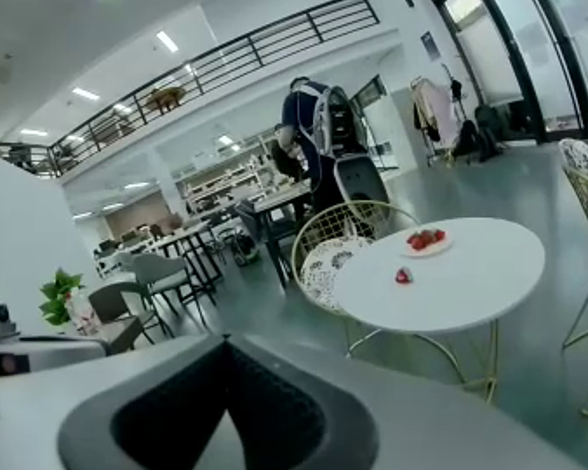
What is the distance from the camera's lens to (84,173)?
4.21 meters

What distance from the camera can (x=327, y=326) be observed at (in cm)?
168.4

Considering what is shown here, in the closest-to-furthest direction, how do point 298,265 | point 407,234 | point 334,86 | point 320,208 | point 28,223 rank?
point 407,234 → point 298,265 → point 334,86 → point 320,208 → point 28,223

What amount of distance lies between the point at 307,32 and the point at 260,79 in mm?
1470

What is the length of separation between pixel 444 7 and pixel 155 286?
18.141ft

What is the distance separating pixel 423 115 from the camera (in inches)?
165.86

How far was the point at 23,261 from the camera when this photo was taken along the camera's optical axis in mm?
1858

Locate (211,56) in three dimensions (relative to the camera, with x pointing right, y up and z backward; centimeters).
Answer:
(-150.9, 355.9, -434.1)

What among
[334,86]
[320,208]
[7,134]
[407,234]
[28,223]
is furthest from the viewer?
[7,134]

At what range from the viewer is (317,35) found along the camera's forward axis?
14.251ft

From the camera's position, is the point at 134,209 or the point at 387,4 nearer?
the point at 387,4

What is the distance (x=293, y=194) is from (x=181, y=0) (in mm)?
4743

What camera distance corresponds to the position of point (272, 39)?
14.251ft

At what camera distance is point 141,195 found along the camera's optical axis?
5.01 m

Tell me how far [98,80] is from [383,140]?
6.63 meters

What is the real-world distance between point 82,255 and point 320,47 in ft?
17.64

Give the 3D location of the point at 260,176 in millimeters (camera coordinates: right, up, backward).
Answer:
(-626, 1110, -4885)

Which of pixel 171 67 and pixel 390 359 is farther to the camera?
pixel 171 67

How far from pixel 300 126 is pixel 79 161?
547.5 centimetres

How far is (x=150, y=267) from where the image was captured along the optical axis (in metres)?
1.94

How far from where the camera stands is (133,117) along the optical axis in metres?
4.46

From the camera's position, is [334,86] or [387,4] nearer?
[334,86]

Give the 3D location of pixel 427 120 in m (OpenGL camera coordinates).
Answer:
(2.337, 1.866, -4.183)
